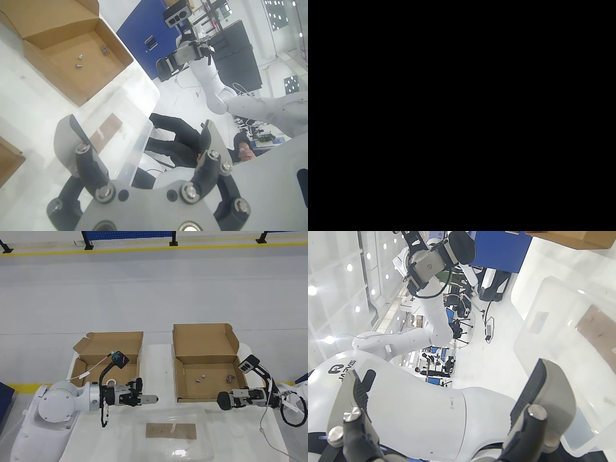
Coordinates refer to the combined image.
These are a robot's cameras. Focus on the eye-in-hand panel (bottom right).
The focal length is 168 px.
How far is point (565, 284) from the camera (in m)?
0.372
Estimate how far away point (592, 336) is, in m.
0.333
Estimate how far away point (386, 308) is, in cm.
588.4
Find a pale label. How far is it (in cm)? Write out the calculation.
Pixel: (538, 317)
Edges: (533, 333), (543, 312)
Span in the image = √((543 − 533)² + (333 − 312)²) = 23 px
True span ≈ 5.9 cm
Distance = focal length × true span ÷ span in the image = 168 × 5.9 ÷ 23 = 43.1 cm
